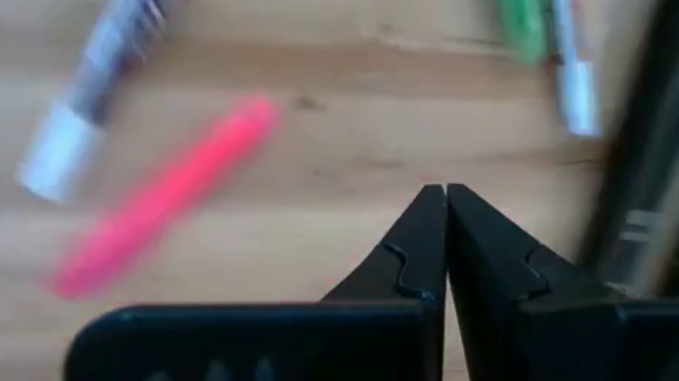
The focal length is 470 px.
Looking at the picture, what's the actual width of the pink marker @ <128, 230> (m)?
About 0.014 meters.
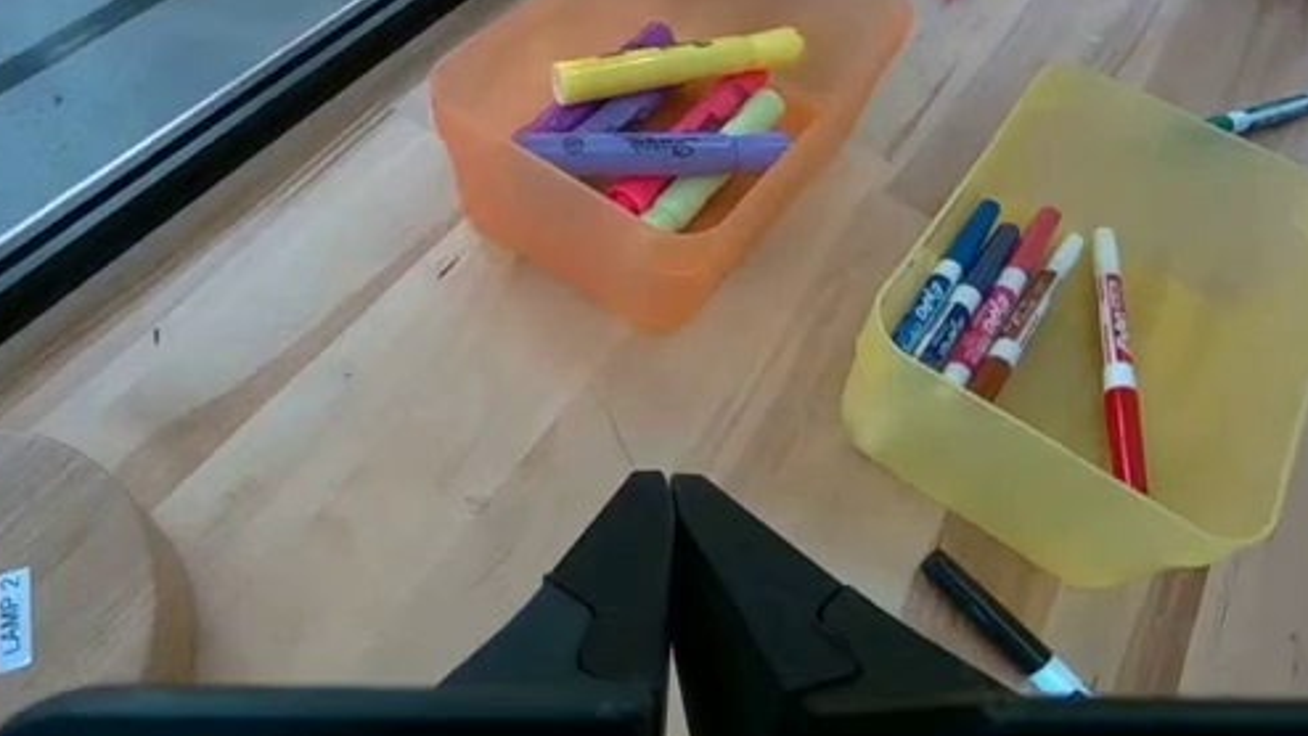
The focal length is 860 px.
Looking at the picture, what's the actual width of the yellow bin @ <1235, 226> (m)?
About 0.144 meters.
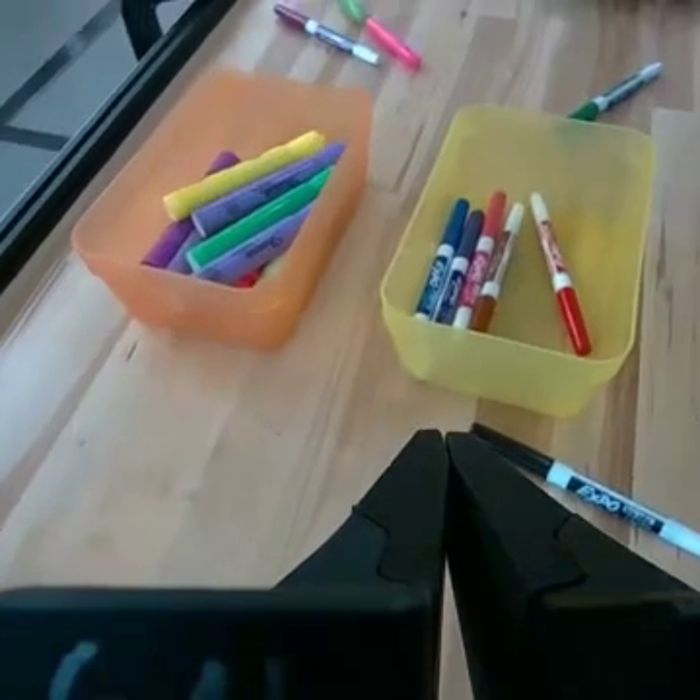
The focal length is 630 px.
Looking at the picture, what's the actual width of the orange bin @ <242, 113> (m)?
About 0.140 meters.
